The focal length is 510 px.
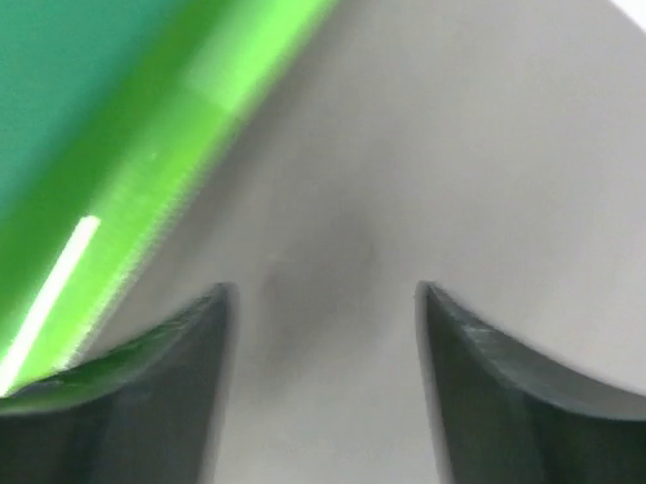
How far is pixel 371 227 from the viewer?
0.18m

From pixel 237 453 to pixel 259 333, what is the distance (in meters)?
0.04

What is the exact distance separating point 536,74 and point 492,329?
13.2cm

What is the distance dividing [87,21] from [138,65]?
0.066 ft

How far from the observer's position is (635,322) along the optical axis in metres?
0.21

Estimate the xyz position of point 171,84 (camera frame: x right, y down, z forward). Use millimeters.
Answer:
(-49, -51, 162)

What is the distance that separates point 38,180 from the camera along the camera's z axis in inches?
6.11

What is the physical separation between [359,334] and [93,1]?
14.1 cm

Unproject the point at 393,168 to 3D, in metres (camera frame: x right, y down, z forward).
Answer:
(0.026, -0.027, 0.184)

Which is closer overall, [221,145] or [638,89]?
[221,145]

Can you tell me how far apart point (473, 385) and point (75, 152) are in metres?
0.13

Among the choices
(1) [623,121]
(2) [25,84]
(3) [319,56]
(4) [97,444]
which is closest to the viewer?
(4) [97,444]

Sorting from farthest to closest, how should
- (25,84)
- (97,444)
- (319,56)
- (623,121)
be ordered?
(623,121) → (319,56) → (25,84) → (97,444)

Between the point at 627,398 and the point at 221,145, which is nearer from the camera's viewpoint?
the point at 627,398

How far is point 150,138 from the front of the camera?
0.16 metres

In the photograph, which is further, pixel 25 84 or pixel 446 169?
pixel 446 169

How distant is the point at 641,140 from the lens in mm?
208

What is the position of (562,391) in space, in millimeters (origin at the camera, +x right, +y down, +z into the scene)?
(35, 22, 73)

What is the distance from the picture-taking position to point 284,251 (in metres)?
0.18

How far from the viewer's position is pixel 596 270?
0.21 m

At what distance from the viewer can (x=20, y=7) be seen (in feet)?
0.50

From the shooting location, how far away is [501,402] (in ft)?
0.25

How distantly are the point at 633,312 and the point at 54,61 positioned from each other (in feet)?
0.79
